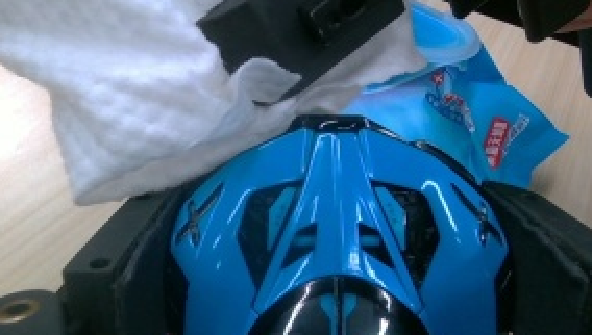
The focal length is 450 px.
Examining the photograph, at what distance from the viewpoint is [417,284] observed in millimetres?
74

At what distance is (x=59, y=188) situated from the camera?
0.837 ft

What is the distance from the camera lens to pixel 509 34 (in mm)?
441

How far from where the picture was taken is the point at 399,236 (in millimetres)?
76

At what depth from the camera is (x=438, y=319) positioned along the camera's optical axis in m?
0.073

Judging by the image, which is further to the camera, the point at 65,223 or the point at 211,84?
the point at 65,223

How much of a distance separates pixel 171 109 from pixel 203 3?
0.079 feet

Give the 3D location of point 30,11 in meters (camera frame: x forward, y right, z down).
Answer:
(0.084, -0.049, -0.029)

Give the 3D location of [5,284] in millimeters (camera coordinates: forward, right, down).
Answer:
(211, -140, 56)

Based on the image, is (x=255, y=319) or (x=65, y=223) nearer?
(x=255, y=319)

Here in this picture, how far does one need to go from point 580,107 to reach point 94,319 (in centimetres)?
40.1

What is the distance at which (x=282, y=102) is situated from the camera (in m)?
0.096

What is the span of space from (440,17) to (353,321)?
257mm

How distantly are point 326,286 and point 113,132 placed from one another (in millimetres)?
48

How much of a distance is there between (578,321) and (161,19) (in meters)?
0.086

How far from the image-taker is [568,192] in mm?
295

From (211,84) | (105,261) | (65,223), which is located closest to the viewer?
(105,261)

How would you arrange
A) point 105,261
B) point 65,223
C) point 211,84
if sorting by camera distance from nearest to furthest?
point 105,261, point 211,84, point 65,223

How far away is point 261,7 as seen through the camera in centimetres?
8.8

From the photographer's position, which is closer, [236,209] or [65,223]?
[236,209]

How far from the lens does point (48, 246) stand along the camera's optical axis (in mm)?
228

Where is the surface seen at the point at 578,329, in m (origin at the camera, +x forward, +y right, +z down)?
(0.066, 0.041, 0.024)
